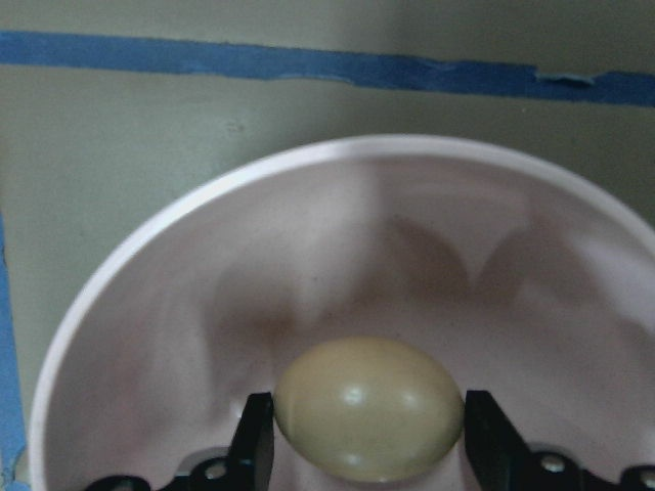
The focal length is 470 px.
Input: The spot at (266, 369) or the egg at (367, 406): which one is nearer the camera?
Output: egg at (367, 406)
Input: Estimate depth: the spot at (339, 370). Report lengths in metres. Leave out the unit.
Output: 0.133
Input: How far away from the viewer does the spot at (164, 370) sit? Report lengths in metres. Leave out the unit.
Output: 0.136
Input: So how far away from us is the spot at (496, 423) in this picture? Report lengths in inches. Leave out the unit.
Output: 5.1
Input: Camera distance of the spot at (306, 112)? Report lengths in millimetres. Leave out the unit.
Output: 149
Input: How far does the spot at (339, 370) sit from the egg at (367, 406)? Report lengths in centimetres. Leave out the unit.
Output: 1.2
